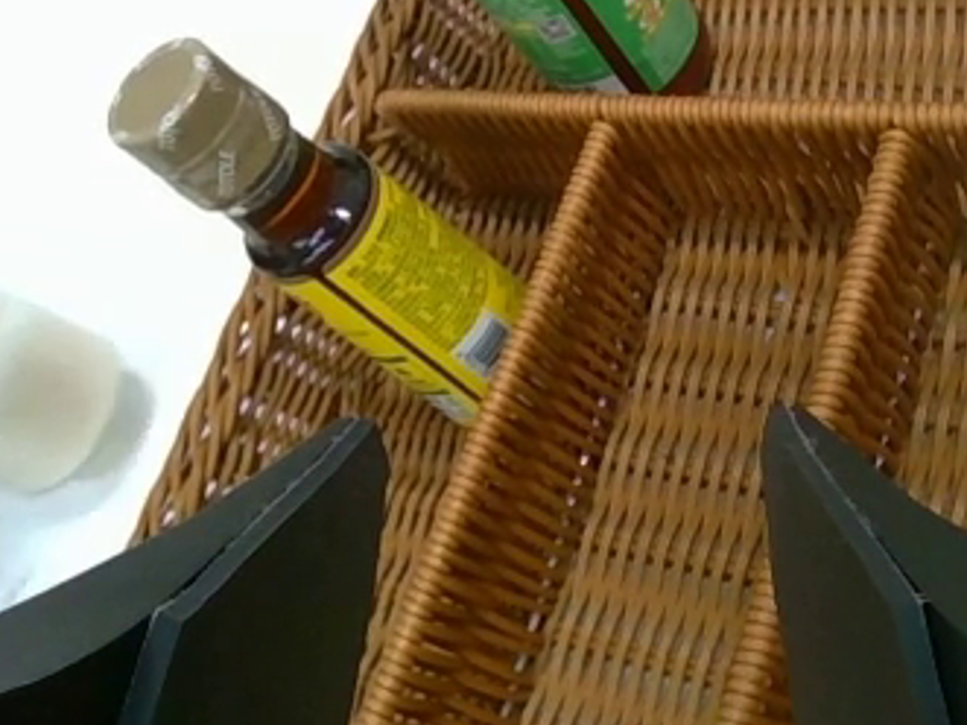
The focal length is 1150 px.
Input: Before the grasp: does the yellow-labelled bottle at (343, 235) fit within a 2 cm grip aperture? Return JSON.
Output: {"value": false}
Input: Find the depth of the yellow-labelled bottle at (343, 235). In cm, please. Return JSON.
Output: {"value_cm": 26.6}
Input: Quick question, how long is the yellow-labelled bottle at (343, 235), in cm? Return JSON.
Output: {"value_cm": 11.5}
